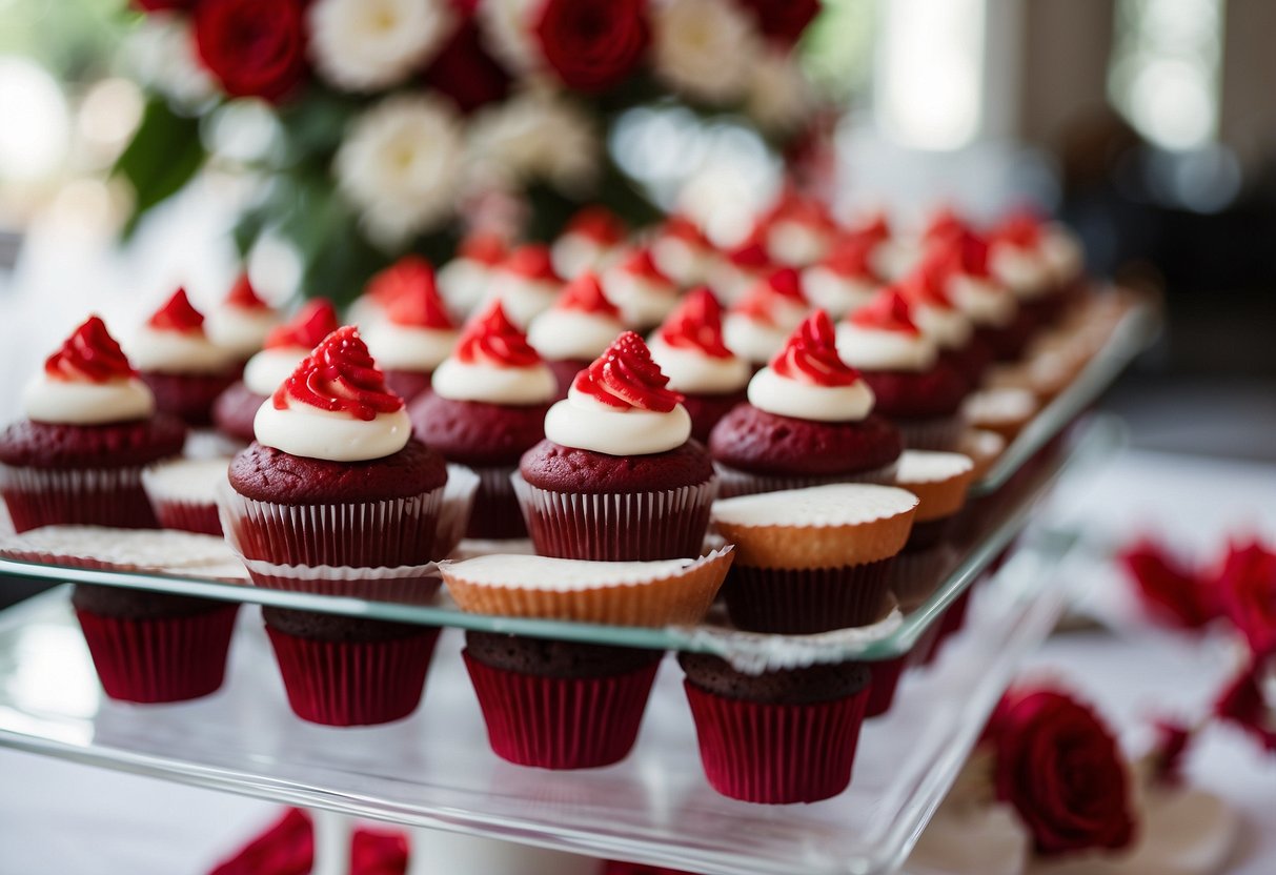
(1) Find the distance between the white flower at pixel (401, 166) and the camera.
Solution: 83.7 centimetres, roughly.
(2) Find the distance between the red rose at pixel (1060, 772) and the camera.
Solution: 63.5 centimetres, roughly.
(3) Find the distance between the brown cupcake liner at pixel (603, 598) and the camera.
Solution: 51.7 centimetres, roughly.
